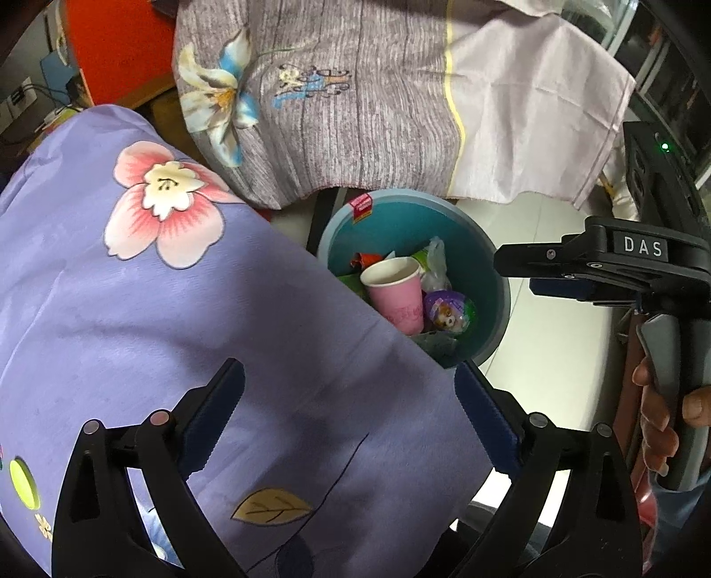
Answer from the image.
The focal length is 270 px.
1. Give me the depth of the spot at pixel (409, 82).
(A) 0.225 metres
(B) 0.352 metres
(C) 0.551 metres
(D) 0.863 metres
B
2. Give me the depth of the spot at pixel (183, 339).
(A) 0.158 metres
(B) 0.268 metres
A
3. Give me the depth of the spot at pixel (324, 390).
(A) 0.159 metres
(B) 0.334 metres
A
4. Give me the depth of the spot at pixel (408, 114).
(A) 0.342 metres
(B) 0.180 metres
A
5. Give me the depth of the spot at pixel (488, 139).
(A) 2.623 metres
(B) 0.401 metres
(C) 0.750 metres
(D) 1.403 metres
B
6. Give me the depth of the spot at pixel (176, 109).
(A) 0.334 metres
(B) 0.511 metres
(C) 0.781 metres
A
